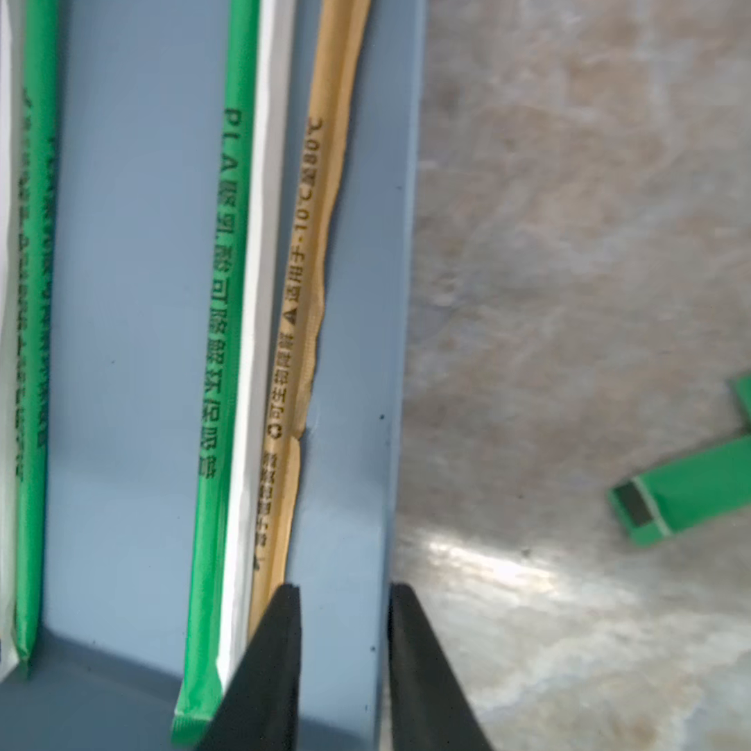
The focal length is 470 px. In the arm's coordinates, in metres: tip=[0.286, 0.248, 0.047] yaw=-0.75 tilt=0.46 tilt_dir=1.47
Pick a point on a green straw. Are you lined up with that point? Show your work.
Green straw: at (199, 695)
Where the gripper would land: (393, 532)
Error right in the image ~ -0.063 m
Error up in the image ~ -0.060 m
Image right, in the arm's axes = (cos(yaw), sin(yaw)) = (cos(-0.75), sin(-0.75)) = (0.732, -0.682)
Image up, in the arm's axes = (-sin(yaw), cos(yaw)) = (0.682, 0.732)
Move = error right * image right + error up * image up = -0.063 * (0.732, -0.682) + (-0.060) * (0.682, 0.732) = (-0.087, -0.001) m
Goal = tip + move = (0.286, 0.248) + (-0.087, -0.001) = (0.199, 0.247) m
Distance to move = sqrt((-0.087)**2 + (-0.001)**2) = 0.087 m
Lined up (within 0.02 m)? 0.087 >= 0.02, so no
